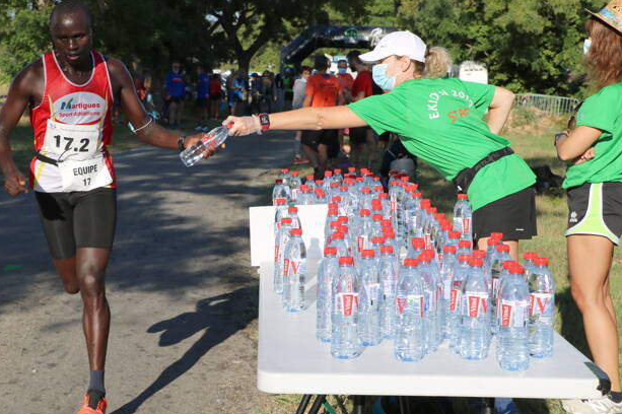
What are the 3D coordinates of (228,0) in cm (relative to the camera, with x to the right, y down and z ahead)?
(-412, -1034, 4169)

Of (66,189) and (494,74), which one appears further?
(494,74)

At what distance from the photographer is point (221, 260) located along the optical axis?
909 cm

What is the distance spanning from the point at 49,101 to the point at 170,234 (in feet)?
18.4

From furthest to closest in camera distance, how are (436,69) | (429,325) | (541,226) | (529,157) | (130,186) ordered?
(529,157) → (130,186) → (541,226) → (436,69) → (429,325)

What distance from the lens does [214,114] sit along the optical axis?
32.0m

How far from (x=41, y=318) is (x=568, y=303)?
178 inches

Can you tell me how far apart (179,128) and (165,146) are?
22.7 m

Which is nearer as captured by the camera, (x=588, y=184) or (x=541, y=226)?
(x=588, y=184)

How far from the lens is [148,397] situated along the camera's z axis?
5.31 meters

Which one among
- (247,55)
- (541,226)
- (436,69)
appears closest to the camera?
(436,69)

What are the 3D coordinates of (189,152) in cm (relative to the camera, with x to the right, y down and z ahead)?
(-74, -33, 505)

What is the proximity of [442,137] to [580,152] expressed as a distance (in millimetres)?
747

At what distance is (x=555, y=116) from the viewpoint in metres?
33.1

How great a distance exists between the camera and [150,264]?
8764 millimetres

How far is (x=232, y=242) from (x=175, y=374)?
439cm

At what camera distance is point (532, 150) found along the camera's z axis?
22.6 metres

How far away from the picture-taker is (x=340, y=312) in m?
3.18

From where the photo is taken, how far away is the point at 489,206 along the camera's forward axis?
4861mm

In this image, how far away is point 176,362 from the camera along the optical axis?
596 cm

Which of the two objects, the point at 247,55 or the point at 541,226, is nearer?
the point at 541,226

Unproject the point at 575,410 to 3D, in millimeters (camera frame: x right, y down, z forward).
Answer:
(1615, 1242, 5164)

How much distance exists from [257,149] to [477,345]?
60.6 feet
